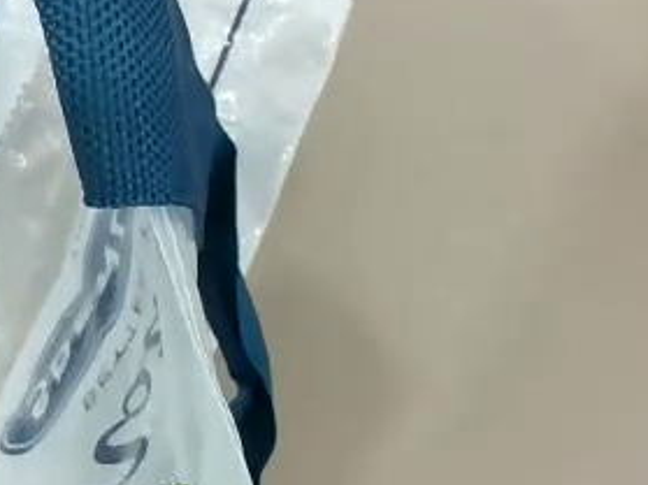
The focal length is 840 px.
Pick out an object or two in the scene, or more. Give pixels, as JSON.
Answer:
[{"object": "navy strap", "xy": [131, 56]}]

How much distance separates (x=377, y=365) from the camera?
0.360m

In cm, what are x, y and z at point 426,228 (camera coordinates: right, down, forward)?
(4.5, -0.6, 36.6)

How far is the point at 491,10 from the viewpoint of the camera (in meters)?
0.376

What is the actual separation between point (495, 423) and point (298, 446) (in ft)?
0.293

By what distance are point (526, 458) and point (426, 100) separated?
0.544 feet

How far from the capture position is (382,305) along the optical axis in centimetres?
36.1

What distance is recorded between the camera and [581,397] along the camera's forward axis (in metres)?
0.370

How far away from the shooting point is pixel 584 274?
37.3 centimetres

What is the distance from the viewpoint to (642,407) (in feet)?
1.226

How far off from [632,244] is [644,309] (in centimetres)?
3.1

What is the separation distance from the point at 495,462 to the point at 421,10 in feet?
0.674

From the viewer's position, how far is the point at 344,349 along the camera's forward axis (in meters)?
0.358

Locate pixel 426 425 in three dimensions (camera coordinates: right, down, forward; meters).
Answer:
(0.046, 0.079, 0.361)

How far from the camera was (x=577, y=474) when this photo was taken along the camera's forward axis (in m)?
0.368
